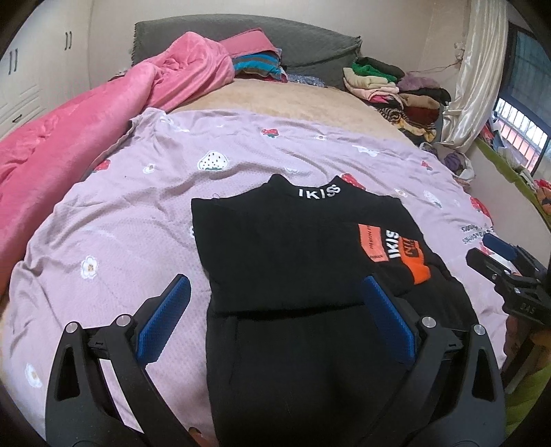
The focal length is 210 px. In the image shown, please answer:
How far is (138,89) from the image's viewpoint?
476mm

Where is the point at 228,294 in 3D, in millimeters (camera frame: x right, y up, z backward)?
(-48, -79, -207)

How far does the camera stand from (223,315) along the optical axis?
19.4 cm

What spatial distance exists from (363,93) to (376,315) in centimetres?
183.1

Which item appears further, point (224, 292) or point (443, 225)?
point (443, 225)

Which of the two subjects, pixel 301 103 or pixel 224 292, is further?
pixel 301 103

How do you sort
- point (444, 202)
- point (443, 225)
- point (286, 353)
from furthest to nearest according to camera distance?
1. point (444, 202)
2. point (443, 225)
3. point (286, 353)

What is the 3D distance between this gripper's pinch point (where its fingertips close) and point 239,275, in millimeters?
107

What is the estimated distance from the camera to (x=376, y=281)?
0.324ft

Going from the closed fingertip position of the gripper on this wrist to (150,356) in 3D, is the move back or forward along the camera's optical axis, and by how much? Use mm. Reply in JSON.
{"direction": "back", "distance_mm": 74}

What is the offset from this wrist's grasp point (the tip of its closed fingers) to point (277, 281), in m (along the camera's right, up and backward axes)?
(0.003, -0.033, -0.095)

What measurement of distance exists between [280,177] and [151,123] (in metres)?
0.424

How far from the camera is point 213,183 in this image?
13.58 inches

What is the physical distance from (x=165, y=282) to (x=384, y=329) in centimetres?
22.9

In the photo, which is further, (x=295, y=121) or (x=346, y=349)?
(x=295, y=121)

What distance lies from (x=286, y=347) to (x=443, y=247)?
385 mm

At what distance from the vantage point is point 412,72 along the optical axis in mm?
1501

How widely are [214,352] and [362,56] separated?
246.2 centimetres

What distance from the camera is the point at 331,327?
0.206 meters

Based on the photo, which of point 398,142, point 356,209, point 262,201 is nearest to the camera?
point 262,201

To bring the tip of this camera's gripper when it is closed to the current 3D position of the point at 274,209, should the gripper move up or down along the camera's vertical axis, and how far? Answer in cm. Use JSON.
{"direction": "up", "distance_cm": 4.8}

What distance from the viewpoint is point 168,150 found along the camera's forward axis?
0.410 m

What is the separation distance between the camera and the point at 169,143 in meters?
0.415

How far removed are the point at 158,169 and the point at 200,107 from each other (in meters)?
0.487

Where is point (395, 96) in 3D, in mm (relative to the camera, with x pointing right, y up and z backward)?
(981, 1002, -1310)

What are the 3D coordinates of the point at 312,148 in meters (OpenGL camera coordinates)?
(0.095, 0.180, -0.518)

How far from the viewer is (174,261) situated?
0.240 meters
